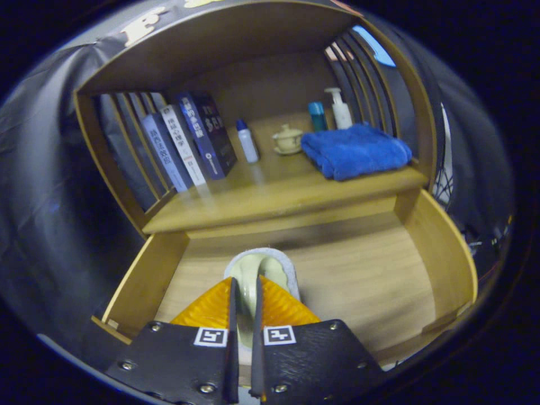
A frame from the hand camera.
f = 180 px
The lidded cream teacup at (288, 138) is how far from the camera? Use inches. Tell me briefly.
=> Its depth is about 17.5 inches.
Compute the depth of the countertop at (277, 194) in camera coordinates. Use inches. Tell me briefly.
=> The countertop at (277, 194) sits about 12.4 inches away.
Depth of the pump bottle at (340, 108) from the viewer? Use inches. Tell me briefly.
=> Estimated at 16.2 inches.
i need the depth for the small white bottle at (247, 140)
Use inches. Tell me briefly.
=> Estimated at 18.0 inches.
